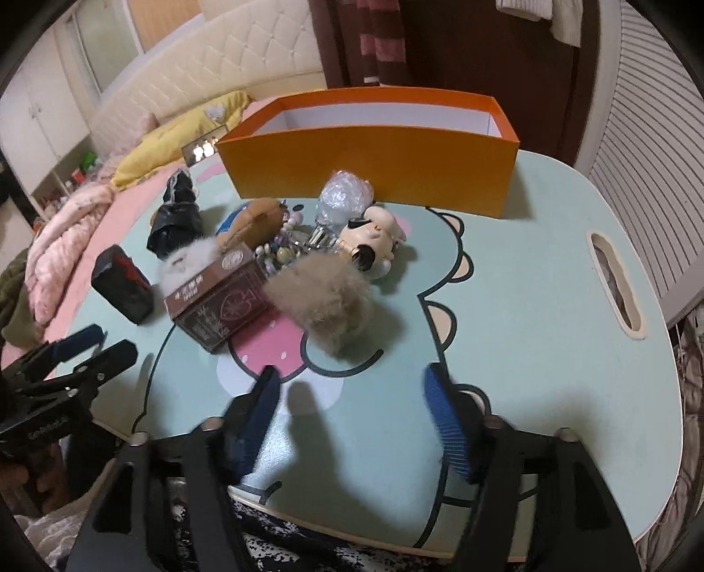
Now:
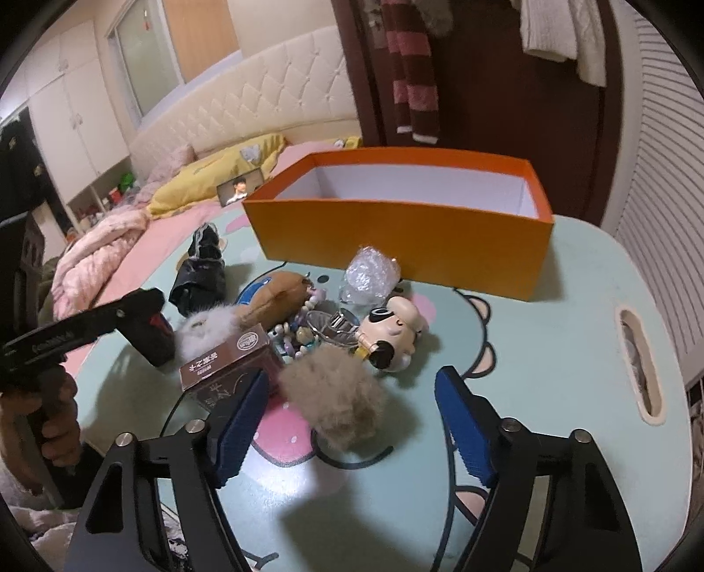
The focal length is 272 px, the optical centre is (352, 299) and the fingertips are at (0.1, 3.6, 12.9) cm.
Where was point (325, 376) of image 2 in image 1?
[310, 275]
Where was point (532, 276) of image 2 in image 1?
[501, 194]
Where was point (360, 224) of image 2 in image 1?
[333, 151]
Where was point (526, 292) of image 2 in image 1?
[497, 210]
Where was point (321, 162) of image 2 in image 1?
[289, 105]
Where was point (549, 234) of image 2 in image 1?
[515, 155]
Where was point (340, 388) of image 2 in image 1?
[327, 281]
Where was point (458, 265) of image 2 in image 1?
[429, 185]
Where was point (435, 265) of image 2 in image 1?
[407, 186]
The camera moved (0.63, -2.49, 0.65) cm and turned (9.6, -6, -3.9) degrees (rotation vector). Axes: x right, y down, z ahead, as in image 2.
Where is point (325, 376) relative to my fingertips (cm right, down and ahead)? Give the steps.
In image 1: (310, 275)
Lens distortion: small
With the camera's turn undone = (310, 275) rotated by (-9.6, 6, 3.9) degrees = (339, 319)
Parallax in y = 319 - 376 = -57 px
Pixels from centre = 319 - 299 = 20 px
Depth = (focal length * move down - pixels from centre * move ahead) / parallax = (272 * (-2.49) - 20 * 0.65) / (-57) = (-677.28 - 13) / (-57) = -690.28 / (-57) = 12.1 cm
Right of the camera ~ -1.2 cm
Down from the camera ~ 3.6 cm
Offset = (right, down, depth) - fingertips = (-1.2, 3.6, 12.1) - (0.1, 3.6, 12.9) = (-1.3, 0.0, -0.8) cm
Between the fingers? yes
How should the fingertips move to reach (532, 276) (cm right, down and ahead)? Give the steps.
In image 1: (501, 194)
Lens distortion: too large to triangulate
Estimated depth ~ 15.3 cm
Right of the camera ~ 12.1 cm
Down from the camera ~ -1.5 cm
Offset = (right, down, depth) - fingertips = (12.1, -1.5, 15.3) - (0.1, 3.6, 12.9) = (12.0, -5.1, 2.4) cm
Between the fingers? no
